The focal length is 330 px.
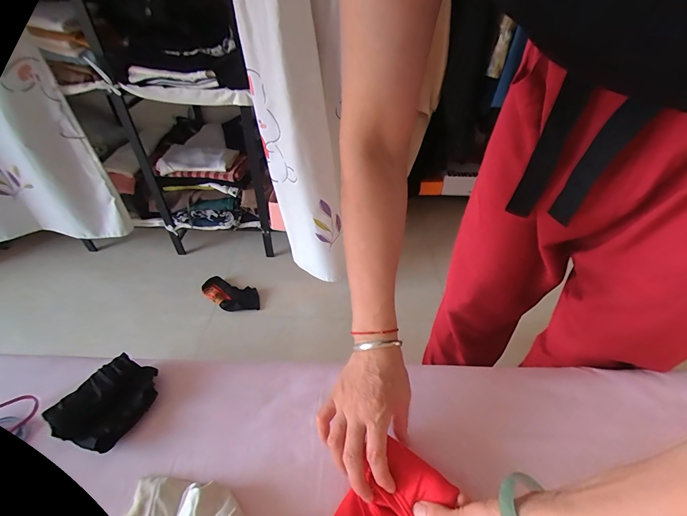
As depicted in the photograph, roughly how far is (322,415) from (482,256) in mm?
360

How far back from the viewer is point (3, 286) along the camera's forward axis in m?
1.09

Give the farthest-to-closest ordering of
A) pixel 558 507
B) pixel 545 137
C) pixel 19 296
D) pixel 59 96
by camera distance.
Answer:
pixel 19 296 → pixel 59 96 → pixel 545 137 → pixel 558 507

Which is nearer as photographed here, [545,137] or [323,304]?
[545,137]

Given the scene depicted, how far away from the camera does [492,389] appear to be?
0.46 m

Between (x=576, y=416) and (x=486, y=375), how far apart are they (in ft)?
0.36

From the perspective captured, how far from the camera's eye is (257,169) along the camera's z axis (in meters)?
1.14

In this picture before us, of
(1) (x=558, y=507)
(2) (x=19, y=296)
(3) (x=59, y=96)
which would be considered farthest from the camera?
(2) (x=19, y=296)

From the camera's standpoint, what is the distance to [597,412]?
0.42m

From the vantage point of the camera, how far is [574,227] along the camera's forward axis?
43.9cm

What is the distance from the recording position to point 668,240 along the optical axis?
1.273ft

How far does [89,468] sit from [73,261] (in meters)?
1.10

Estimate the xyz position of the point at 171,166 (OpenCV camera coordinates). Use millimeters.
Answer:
(-582, -309, 1114)

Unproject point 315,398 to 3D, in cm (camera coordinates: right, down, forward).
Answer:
(-3.7, 18.6, 43.8)

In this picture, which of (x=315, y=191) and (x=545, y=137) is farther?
(x=315, y=191)

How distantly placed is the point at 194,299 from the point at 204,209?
38.8 centimetres

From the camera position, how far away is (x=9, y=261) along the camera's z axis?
112.8cm

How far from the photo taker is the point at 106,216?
43.61 inches

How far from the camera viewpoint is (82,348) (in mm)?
1155

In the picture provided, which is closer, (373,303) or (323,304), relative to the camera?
(373,303)

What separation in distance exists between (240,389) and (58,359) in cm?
28.3

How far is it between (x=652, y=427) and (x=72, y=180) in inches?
54.20

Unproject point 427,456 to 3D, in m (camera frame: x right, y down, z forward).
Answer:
(0.098, 0.231, 0.384)
